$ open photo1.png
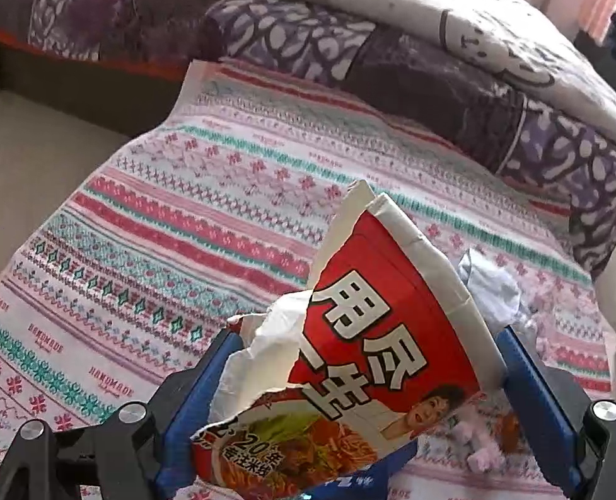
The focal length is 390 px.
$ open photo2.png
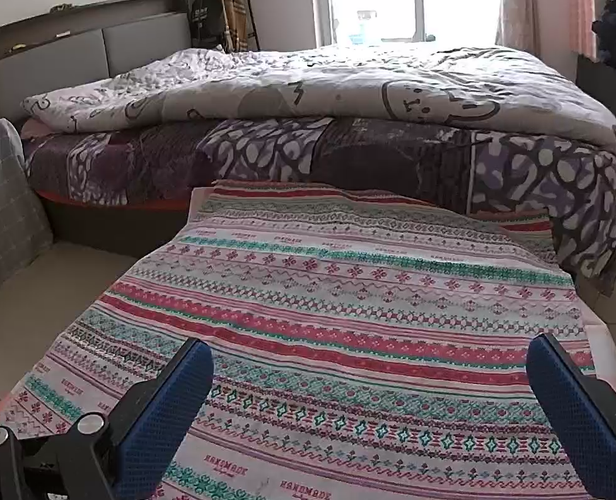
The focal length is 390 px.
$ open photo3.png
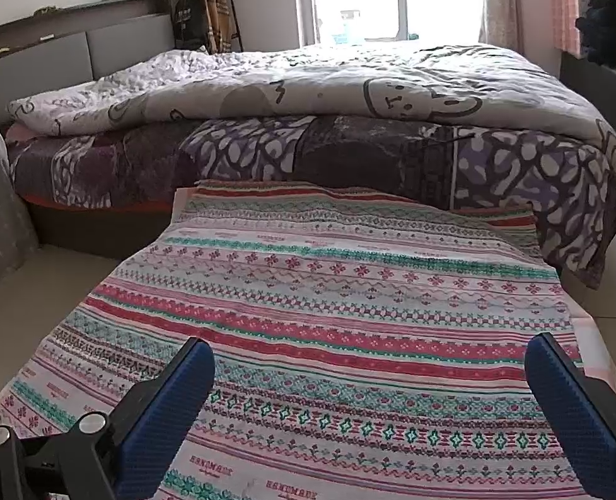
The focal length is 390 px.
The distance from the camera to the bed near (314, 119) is 70.9 cm.
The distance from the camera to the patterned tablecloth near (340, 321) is 39.9 cm.
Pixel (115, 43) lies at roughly 176.7 cm from the camera.
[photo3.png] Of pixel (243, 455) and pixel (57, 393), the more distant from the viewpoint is pixel (57, 393).
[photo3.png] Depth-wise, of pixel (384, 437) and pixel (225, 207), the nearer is pixel (384, 437).
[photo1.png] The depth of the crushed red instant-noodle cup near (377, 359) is 9.1 cm.
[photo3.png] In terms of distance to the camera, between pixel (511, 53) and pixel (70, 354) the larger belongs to pixel (511, 53).
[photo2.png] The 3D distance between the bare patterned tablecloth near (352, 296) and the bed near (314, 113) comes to 44.1 cm.
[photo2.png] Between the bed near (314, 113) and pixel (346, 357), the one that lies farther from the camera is the bed near (314, 113).
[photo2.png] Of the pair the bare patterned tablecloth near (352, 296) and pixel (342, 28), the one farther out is pixel (342, 28).
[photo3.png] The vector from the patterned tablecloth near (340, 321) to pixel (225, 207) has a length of 34.2 cm.
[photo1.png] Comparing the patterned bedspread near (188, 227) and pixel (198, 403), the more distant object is the patterned bedspread near (188, 227).
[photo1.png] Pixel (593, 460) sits 5.5 cm from the camera.
